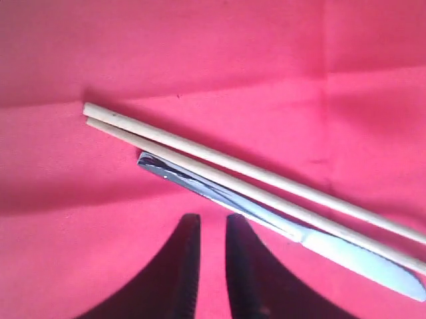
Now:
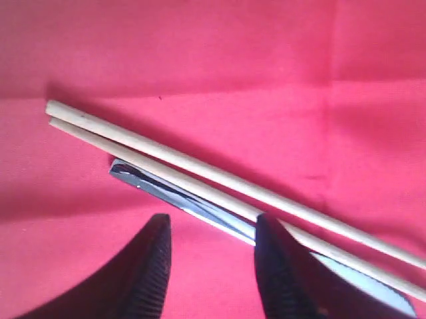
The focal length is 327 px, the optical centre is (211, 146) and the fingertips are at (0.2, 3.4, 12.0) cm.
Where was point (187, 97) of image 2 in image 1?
[201, 94]
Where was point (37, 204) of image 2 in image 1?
[77, 194]
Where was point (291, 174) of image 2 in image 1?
[297, 159]
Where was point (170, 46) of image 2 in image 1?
[184, 51]
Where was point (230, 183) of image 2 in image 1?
[243, 170]
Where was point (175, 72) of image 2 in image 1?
[189, 73]
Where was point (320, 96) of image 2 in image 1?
[317, 88]
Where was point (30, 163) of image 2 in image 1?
[71, 158]
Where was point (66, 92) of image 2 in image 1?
[99, 95]
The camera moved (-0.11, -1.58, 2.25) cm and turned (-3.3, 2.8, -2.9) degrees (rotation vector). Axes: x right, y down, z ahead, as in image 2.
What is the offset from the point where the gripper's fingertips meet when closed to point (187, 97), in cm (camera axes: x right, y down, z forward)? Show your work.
Same point in image 1: (201, 94)
Lens distortion: small
With the camera's turn undone = (201, 94) rotated by (3.3, -2.8, 2.9) degrees = (188, 73)
Shift in y = 73 − 97 = -24 px
Pixels from centre = 73 − 146 = -73 px
Depth = (focal length × move down − pixels from centre × move ahead) / shift = (327 × (-1.58) − (-73) × 2.25) / (-24) = (-516.66 − (-164.25)) / (-24) = -352.41 / (-24) = 14.7 cm
Right of the camera = (x − centre x) × depth / focal length = (187 − 211) × 14.7 / 327 = -1.1 cm
Down from the camera = (y − centre y) × depth / focal length = (97 − 146) × 14.7 / 327 = -2.2 cm
From the fingertips = (right, down, depth) − fingertips = (-1.1, -2.2, 14.7) − (0.2, 3.4, 12.0) = (-1.3, -5.6, 2.7) cm
Would the fingertips close on that exact spot? no
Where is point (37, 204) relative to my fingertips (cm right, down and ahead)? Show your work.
Same point in image 1: (77, 194)
Lens distortion: small
With the camera's turn undone = (77, 194) rotated by (3.3, -2.8, 2.9) degrees = (57, 168)
Shift in y = 168 − 204 = -36 px
Pixels from centre = 168 − 146 = 22 px
Depth = (focal length × move down − pixels from centre × move ahead) / shift = (327 × (-1.58) − 22 × 2.25) / (-36) = (-516.66 − 49.5) / (-36) = -566.16 / (-36) = 15.7 cm
Right of the camera ≈ -8.2 cm
Down from the camera ≈ 2.7 cm
From the fingertips = (right, down, depth) − fingertips = (-8.2, 2.7, 15.7) − (0.2, 3.4, 12.0) = (-8.4, -0.7, 3.7) cm
Would the fingertips close on that exact spot? no
